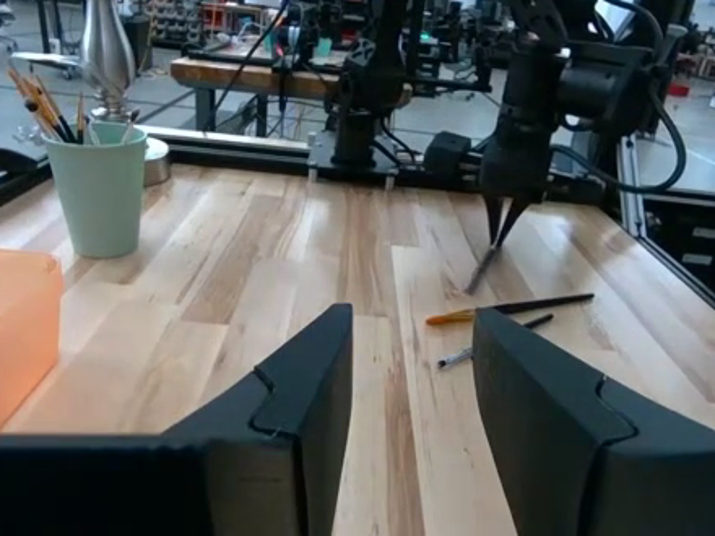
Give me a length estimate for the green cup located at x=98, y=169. Around 4.7 inches, longest side.
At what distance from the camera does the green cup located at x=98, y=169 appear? 17.1 inches.
